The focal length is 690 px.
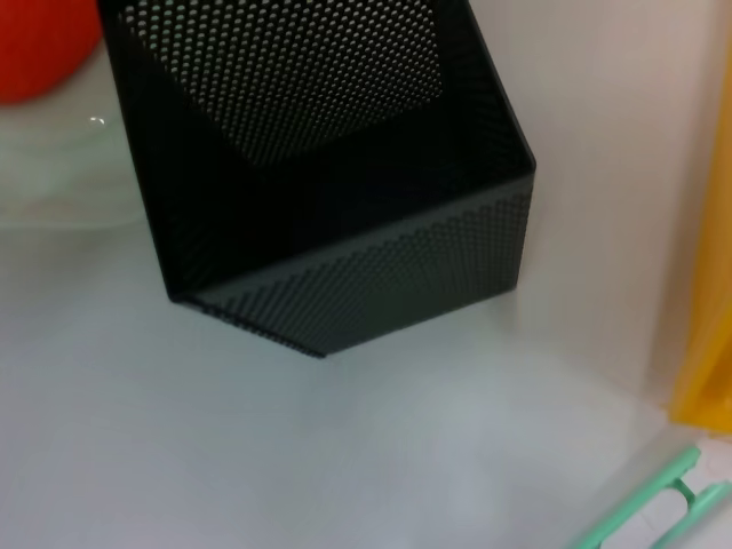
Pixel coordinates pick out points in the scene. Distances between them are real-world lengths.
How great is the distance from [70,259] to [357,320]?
12.7 centimetres

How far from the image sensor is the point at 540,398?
22.1 cm

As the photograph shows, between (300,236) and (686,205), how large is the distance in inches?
5.07

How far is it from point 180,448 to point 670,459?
0.518 ft

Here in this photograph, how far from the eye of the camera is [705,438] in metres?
0.21

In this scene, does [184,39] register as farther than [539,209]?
No

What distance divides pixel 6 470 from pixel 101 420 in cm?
3.9

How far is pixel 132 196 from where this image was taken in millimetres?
263

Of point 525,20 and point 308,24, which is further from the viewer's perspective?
point 525,20

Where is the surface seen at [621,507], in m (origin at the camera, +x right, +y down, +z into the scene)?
(0.074, 0.069, 0.209)

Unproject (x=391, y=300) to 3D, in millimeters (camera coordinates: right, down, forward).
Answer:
(5, 7, 189)

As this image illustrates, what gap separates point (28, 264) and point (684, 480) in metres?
0.24

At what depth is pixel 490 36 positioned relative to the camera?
0.25 metres

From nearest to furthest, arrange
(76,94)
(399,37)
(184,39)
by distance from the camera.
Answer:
(184,39) < (399,37) < (76,94)

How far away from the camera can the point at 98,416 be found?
9.67 inches

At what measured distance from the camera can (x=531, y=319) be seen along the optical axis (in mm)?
227

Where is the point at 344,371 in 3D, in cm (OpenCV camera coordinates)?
(-1.0, 3.2, 23.4)

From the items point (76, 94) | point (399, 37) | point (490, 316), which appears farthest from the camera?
point (76, 94)

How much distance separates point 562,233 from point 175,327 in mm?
139

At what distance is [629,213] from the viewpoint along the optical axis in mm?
230

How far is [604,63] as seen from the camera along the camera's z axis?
243 mm

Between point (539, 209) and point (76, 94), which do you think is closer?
point (539, 209)

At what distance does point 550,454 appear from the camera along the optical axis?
21.7 cm
